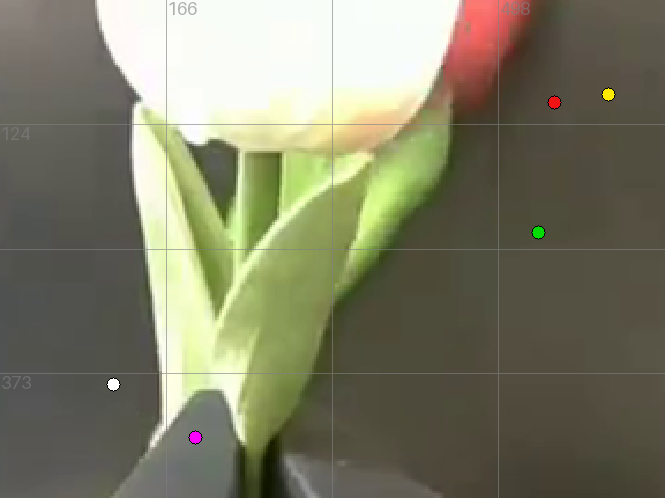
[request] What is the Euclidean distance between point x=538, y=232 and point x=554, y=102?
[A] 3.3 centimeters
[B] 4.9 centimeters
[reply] A
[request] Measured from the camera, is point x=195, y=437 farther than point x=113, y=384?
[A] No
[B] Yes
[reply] A
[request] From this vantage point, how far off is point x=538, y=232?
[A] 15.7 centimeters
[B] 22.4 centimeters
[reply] B
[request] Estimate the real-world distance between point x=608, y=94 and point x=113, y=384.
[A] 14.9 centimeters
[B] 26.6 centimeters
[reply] A
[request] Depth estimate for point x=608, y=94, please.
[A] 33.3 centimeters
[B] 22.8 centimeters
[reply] B
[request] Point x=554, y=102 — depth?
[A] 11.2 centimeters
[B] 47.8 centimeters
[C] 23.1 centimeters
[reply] C
